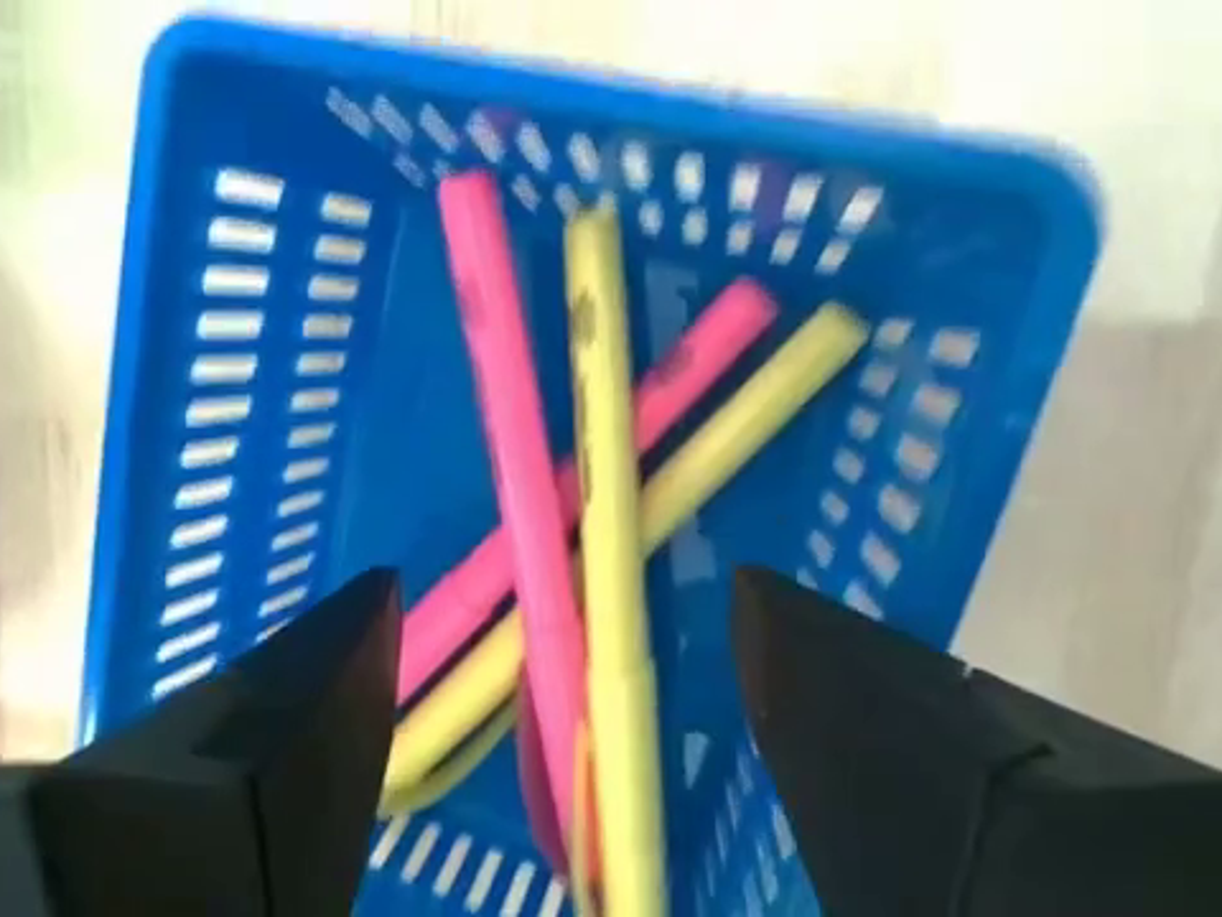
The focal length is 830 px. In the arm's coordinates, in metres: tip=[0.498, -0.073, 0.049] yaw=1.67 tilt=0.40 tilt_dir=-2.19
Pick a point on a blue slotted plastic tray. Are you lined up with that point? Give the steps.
Blue slotted plastic tray: pixel (296, 472)
Where the gripper would land: (607, 570)
Error right in the image ~ -0.062 m
Error up in the image ~ 0.013 m
Image right, in the arm's axes = (cos(yaw), sin(yaw)) = (cos(1.67), sin(1.67)) = (-0.099, 0.995)
Image up, in the arm's axes = (-sin(yaw), cos(yaw)) = (-0.995, -0.099)
Move = error right * image right + error up * image up = -0.062 * (-0.099, 0.995) + 0.013 * (-0.995, -0.099) = (-0.007, -0.063) m
New position = tip + move = (0.498, -0.073) + (-0.007, -0.063) = (0.491, -0.136) m
Length of the move = sqrt((-0.007)**2 + (-0.063)**2) = 0.063 m
Lined up (within 0.02 m)? 0.063 >= 0.02, so no
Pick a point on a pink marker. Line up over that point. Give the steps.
Pink marker: pixel (472, 202)
Where the gripper would land: (607, 570)
Error right in the image ~ -0.019 m
Error up in the image ~ 0.057 m
Image right, in the arm's axes = (cos(yaw), sin(yaw)) = (cos(1.67), sin(1.67)) = (-0.099, 0.995)
Image up, in the arm's axes = (-sin(yaw), cos(yaw)) = (-0.995, -0.099)
Move = error right * image right + error up * image up = -0.019 * (-0.099, 0.995) + 0.057 * (-0.995, -0.099) = (-0.055, -0.025) m
New position = tip + move = (0.498, -0.073) + (-0.055, -0.025) = (0.443, -0.098) m
Length of the move = sqrt((-0.055)**2 + (-0.025)**2) = 0.060 m
Lined up to begin with (within 0.02 m)? 0.060 >= 0.02, so no
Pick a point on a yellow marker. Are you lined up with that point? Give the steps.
Yellow marker: pixel (596, 289)
Where the gripper would land: (607, 570)
Error right in the image ~ -0.002 m
Error up in the image ~ 0.044 m
Image right, in the arm's axes = (cos(yaw), sin(yaw)) = (cos(1.67), sin(1.67)) = (-0.099, 0.995)
Image up, in the arm's axes = (-sin(yaw), cos(yaw)) = (-0.995, -0.099)
Move = error right * image right + error up * image up = -0.002 * (-0.099, 0.995) + 0.044 * (-0.995, -0.099) = (-0.044, -0.006) m
New position = tip + move = (0.498, -0.073) + (-0.044, -0.006) = (0.454, -0.079) m
Length of the move = sqrt((-0.044)**2 + (-0.006)**2) = 0.044 m
Lined up (within 0.02 m)? 0.044 >= 0.02, so no
